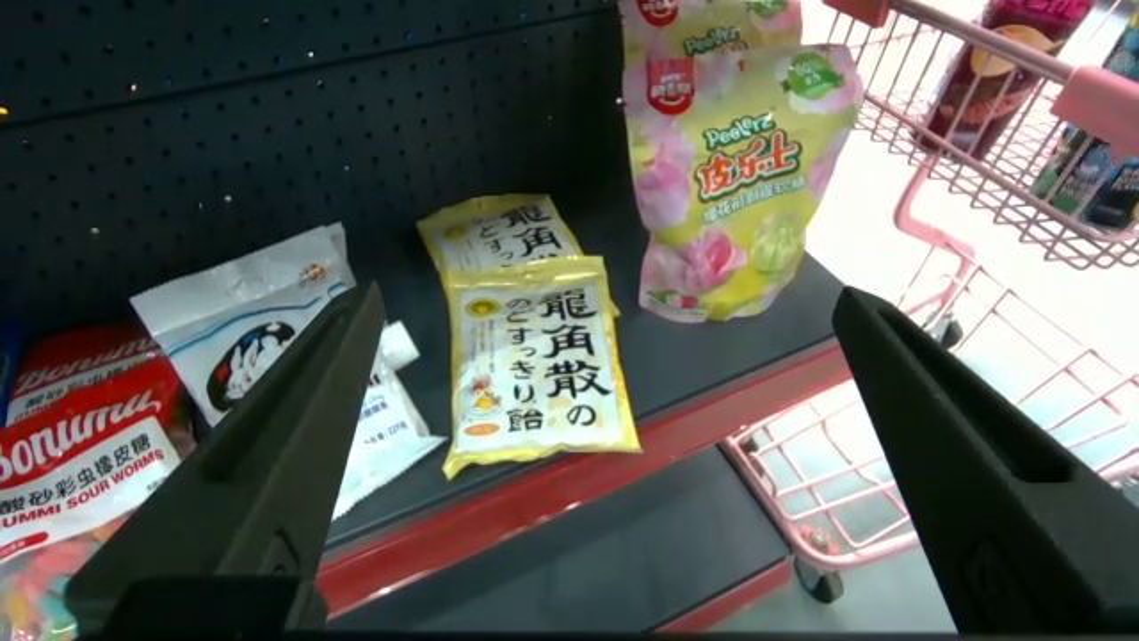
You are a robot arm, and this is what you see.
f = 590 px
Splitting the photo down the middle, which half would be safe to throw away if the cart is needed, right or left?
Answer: left
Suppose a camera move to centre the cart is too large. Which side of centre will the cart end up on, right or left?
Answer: left
